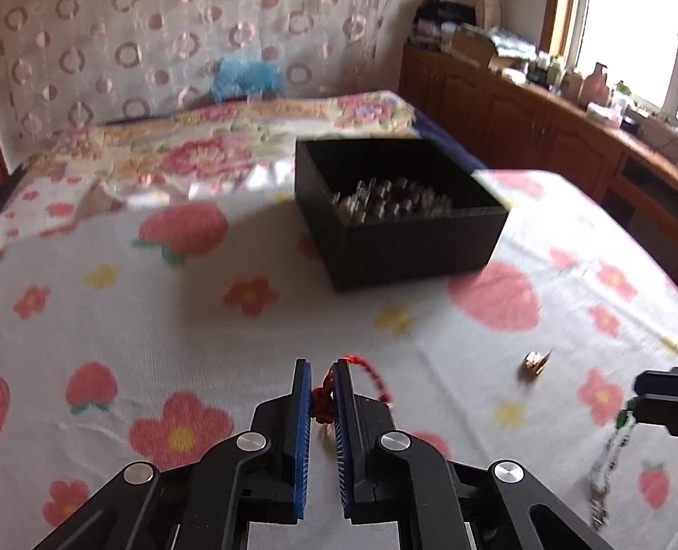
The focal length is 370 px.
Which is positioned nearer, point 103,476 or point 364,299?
point 103,476

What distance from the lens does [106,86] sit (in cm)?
145.9

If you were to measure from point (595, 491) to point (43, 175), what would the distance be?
1.26 meters

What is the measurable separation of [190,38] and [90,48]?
0.55 meters

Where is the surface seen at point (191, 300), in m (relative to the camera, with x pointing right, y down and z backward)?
(-0.096, 0.016, -0.224)

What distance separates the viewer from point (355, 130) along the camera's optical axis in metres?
1.20

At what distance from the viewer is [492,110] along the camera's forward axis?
1496 mm

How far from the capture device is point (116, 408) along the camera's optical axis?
0.16 m

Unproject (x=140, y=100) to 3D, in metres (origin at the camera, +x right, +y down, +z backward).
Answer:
(-1.064, -0.955, -1.602)

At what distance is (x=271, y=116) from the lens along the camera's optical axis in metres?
1.21

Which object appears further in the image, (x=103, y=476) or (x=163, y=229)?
(x=163, y=229)

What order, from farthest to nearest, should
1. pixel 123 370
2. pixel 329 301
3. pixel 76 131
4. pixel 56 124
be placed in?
1. pixel 56 124
2. pixel 76 131
3. pixel 329 301
4. pixel 123 370

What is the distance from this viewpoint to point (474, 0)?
1618 millimetres

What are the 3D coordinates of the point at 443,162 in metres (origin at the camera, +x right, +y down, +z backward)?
(0.093, -0.099, -0.303)

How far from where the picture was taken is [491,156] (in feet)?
5.21

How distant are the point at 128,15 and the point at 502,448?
211.4 cm

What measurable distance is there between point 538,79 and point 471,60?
0.35 metres

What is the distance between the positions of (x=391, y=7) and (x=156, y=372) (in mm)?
2295

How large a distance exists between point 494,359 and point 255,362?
0.477 ft

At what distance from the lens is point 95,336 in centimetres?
19.3

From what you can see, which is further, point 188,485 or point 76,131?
point 76,131

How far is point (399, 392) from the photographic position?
0.19 metres

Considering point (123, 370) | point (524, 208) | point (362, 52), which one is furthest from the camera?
point (362, 52)
